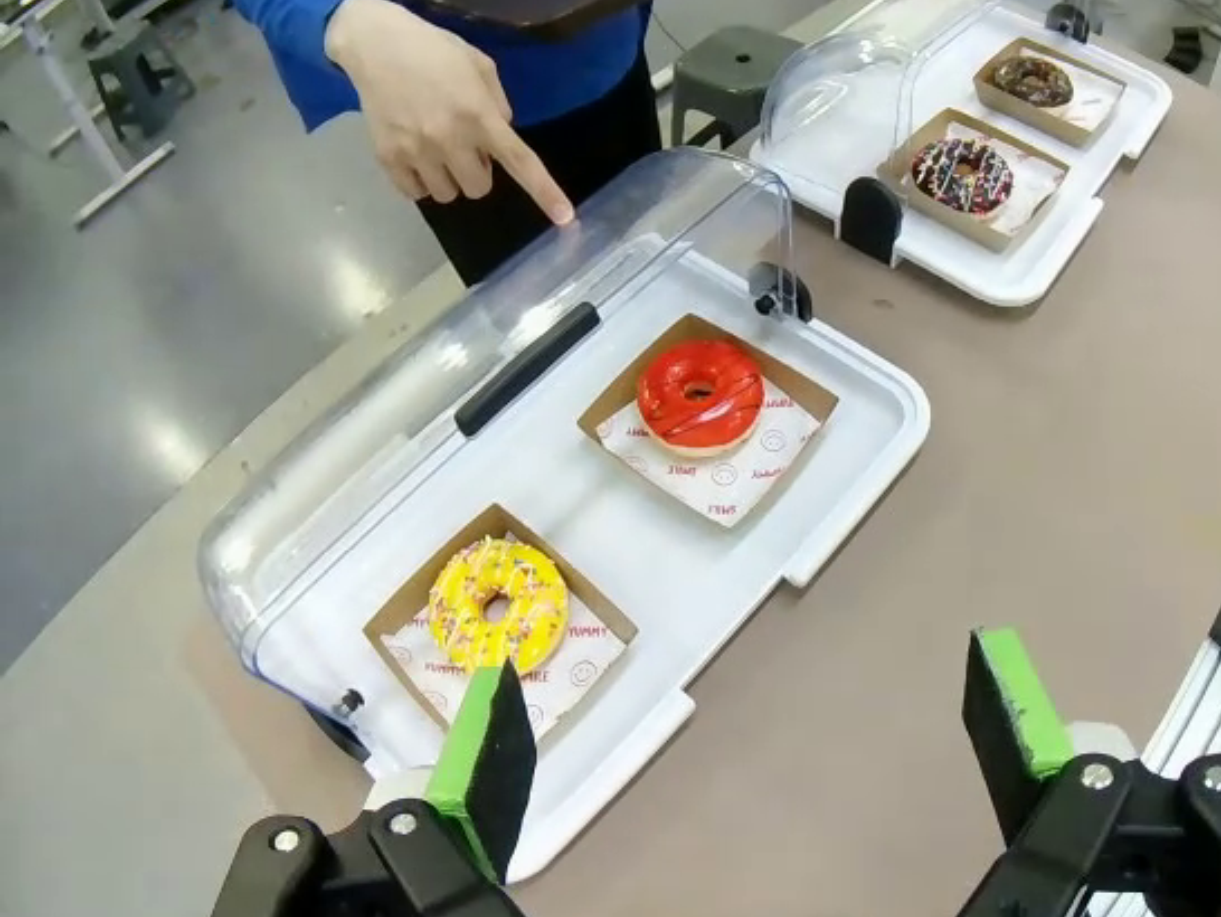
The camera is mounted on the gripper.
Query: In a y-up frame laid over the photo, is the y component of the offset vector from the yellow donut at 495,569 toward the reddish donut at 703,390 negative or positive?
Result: positive
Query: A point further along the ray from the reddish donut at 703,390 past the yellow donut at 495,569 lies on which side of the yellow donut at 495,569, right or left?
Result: left
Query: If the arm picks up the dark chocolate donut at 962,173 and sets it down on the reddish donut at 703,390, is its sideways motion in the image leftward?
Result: yes
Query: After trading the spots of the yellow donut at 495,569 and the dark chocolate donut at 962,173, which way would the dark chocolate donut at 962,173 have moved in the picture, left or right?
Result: left
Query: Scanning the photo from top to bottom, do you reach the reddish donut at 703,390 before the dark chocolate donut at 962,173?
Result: no
